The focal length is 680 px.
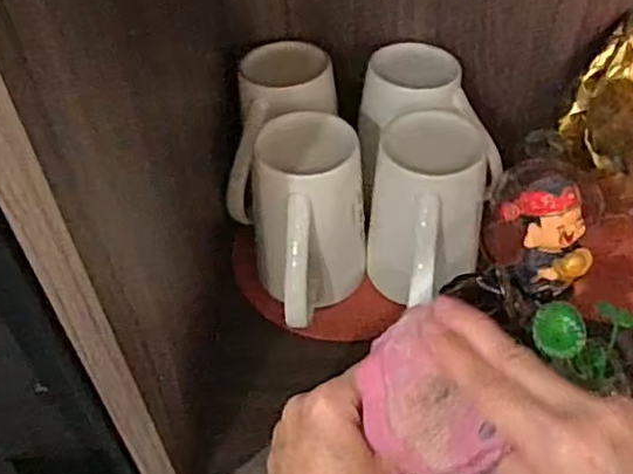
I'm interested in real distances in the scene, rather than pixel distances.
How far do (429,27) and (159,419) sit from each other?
327 millimetres

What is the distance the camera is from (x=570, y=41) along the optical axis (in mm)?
486

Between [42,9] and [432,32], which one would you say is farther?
[432,32]

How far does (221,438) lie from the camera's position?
0.407 m

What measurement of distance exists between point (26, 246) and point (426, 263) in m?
0.243

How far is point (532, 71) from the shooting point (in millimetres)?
504

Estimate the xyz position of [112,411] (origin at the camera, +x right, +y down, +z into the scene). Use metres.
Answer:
(-0.091, 0.078, 0.302)

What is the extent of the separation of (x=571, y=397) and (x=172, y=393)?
0.192m

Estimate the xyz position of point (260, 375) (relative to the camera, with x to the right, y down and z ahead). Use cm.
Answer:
(-3.7, 9.2, 45.2)

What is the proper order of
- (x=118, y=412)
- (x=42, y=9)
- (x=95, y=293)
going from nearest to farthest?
1. (x=42, y=9)
2. (x=95, y=293)
3. (x=118, y=412)

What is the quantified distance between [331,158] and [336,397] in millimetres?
147

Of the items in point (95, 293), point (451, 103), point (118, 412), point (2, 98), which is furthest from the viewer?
point (451, 103)

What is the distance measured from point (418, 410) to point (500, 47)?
11.81 inches

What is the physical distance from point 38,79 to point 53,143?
0.068 feet

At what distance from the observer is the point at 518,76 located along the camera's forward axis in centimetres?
50.9

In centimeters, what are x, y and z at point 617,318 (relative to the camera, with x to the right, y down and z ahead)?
(15.9, 4.3, 35.6)

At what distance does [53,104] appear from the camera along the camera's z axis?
20.9 cm

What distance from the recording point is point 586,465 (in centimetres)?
25.5

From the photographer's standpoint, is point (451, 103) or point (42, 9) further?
point (451, 103)

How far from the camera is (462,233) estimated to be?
42.7 cm

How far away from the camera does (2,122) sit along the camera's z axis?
7.32 inches

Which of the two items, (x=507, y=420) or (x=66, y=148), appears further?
(x=507, y=420)

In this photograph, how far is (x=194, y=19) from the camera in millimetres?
454
